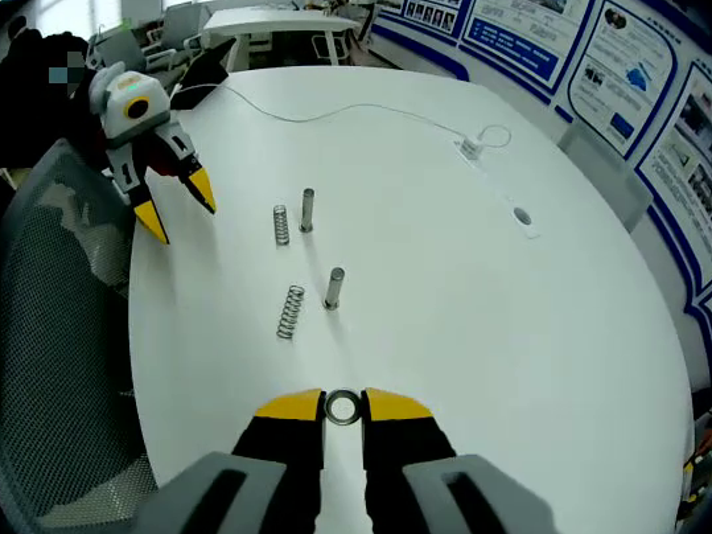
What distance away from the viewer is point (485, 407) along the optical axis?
0.791ft

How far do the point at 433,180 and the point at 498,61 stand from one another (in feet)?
7.813

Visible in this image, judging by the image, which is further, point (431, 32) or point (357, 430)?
point (431, 32)

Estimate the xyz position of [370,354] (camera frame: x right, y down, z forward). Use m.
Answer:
(0.014, 0.083, 0.256)

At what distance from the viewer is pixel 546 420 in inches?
9.33

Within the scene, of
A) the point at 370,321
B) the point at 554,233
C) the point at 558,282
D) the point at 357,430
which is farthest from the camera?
the point at 554,233

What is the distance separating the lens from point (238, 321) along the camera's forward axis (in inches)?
9.77

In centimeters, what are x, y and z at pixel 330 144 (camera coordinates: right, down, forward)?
(-4.0, -20.2, 43.0)

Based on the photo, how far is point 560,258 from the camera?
39.4 centimetres

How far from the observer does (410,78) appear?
0.742 m

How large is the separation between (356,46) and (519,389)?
2723 millimetres

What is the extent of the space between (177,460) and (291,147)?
44.3 centimetres

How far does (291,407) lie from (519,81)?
2.605 meters

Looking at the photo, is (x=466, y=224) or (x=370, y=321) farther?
(x=466, y=224)

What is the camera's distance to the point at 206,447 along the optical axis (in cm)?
17.7

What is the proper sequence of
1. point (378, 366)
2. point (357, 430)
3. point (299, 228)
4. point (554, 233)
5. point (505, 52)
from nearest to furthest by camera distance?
point (357, 430) → point (378, 366) → point (299, 228) → point (554, 233) → point (505, 52)

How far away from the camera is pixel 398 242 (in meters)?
0.338

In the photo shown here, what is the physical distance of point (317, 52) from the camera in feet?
5.998

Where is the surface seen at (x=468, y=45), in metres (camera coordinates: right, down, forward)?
(1.115, -2.116, 1.895)

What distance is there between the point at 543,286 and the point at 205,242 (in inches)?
18.16

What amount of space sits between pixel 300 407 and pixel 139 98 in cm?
27.8

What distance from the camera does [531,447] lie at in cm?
21.8

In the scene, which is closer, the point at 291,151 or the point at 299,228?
the point at 299,228
